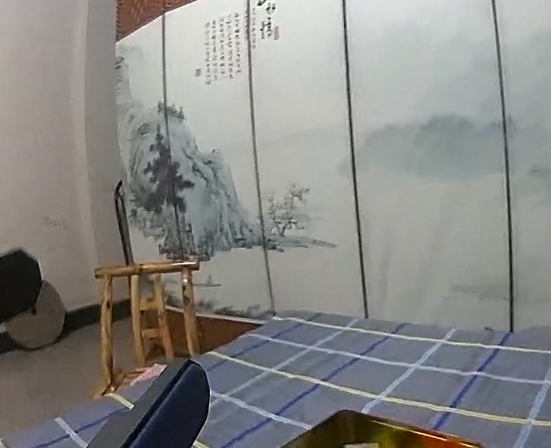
does the spot at (312, 4) sit further than 0.7 meters away from the lens
Yes.
What distance is there between the spot at (241, 300) and the spot at (122, 301)? Use a full sentence.
Measured in 3D, the distance from the spot at (241, 300) to the spot at (122, 301) is 1.71 meters.
The spot at (547, 276) is how far from the spot at (55, 436)? Use a full sentence.
As the crow flies, the spot at (55, 436) to the spot at (547, 276) is 1.21 meters.
Quick one: depth of the spot at (547, 276)? Use a full sentence.
Measured from the camera, the spot at (547, 276) is 1.12 meters away.
Can you tell how far the spot at (241, 300) is from the camera? Use a full sentence.
The distance from the camera to the spot at (241, 300) is 2.04 meters.
Tell me the distance from the viewpoint to the spot at (437, 41). Use a full sentence.
Along the camera's viewing axis, the spot at (437, 41) is 1.25 meters out.
Estimate depth: the spot at (55, 436). Use a full sentence.
In camera coordinates, the spot at (55, 436) has a depth of 0.57 meters.
Along the viewing direction, how far away is the spot at (92, 129)? Use a full sentence.
The spot at (92, 129) appears at a camera distance of 3.26 meters.
